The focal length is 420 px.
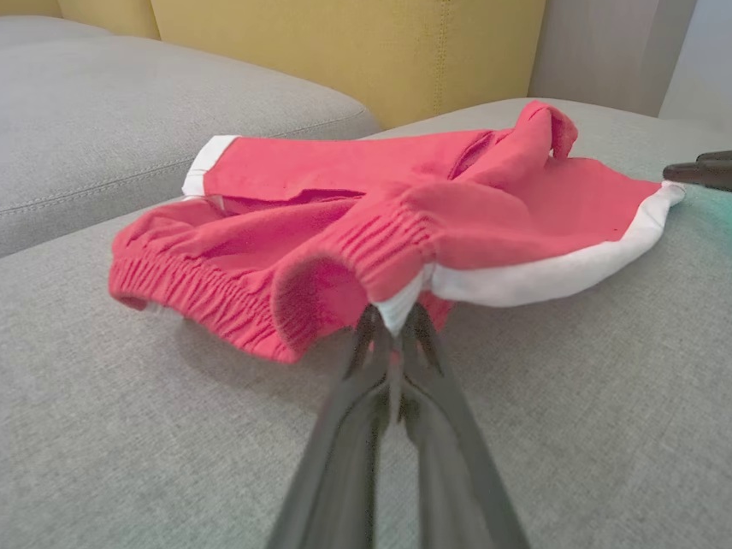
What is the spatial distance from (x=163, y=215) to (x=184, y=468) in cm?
10.2

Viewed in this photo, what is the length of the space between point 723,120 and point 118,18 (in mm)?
1798

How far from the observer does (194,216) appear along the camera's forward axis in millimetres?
201

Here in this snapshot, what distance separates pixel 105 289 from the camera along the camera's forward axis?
0.22m

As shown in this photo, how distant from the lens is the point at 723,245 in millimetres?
247

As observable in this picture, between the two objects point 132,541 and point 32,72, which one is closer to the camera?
point 132,541

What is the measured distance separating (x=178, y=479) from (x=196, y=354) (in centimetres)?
5.5

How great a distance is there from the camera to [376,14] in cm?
66.5

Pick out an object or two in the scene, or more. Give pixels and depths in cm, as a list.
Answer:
- yellow backrest (342, 24): 72.4 cm

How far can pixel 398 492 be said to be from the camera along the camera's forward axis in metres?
0.13

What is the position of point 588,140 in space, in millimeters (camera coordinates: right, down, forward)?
(230, -139, 418)

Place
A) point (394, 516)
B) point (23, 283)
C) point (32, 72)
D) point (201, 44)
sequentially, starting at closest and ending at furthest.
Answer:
point (394, 516) → point (23, 283) → point (32, 72) → point (201, 44)

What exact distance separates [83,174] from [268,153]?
1.009ft

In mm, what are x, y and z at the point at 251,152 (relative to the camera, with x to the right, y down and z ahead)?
(-70, -75, 264)

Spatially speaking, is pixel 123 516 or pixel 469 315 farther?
pixel 469 315

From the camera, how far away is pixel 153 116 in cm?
54.1

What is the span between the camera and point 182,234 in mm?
164

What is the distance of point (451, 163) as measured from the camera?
0.813 ft
